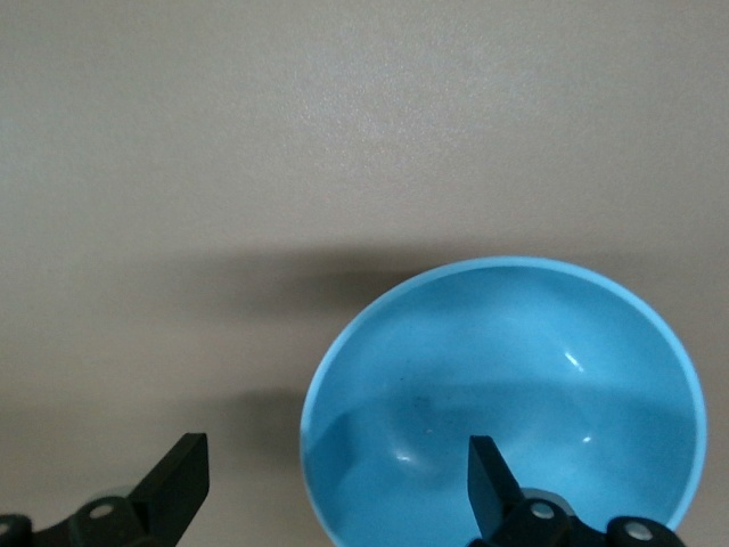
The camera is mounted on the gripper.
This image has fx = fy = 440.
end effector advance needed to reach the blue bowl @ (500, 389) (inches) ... 1.1
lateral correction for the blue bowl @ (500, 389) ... right
